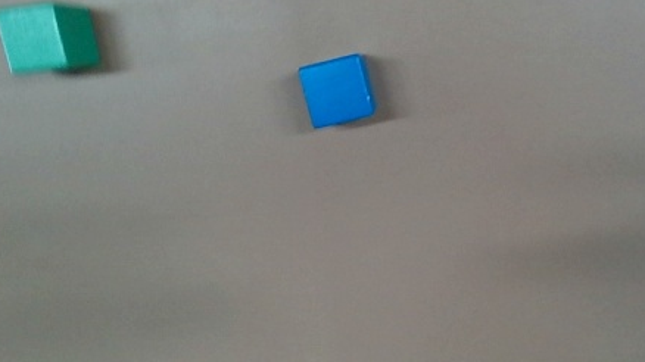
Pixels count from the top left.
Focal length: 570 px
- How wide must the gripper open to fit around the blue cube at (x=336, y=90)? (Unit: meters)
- 0.056 m
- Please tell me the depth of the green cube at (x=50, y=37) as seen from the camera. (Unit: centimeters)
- 44.3 cm
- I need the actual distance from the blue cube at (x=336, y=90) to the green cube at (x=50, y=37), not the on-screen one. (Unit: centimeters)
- 22.8 cm
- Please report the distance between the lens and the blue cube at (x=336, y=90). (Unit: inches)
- 17.6 in
